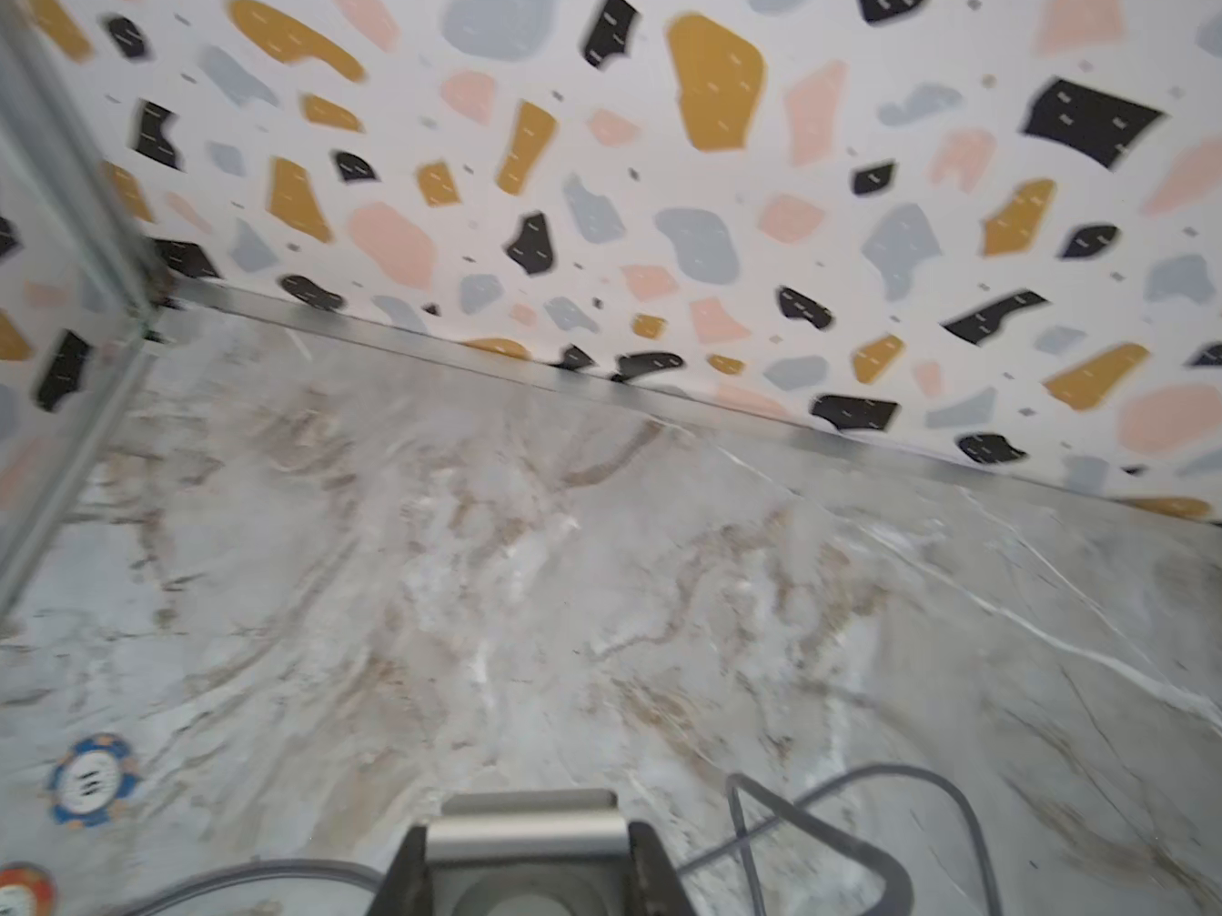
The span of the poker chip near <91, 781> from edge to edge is 4 centimeters.
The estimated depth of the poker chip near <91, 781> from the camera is 31 centimeters.
